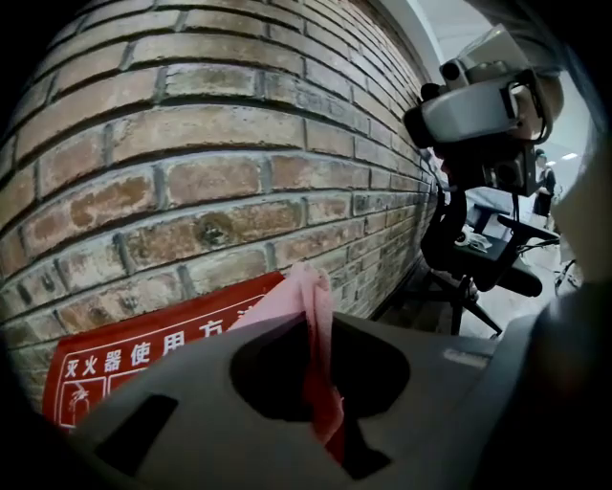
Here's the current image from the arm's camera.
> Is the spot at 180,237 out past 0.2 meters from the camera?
no
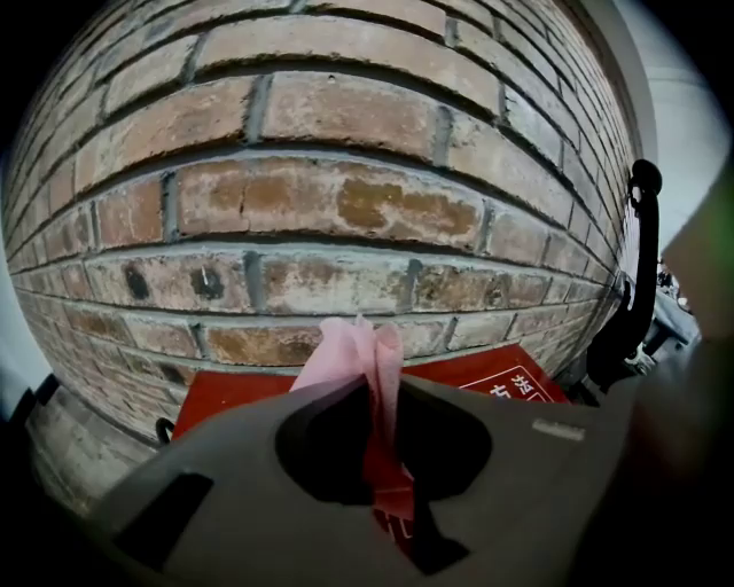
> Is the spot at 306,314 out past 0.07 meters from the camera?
yes
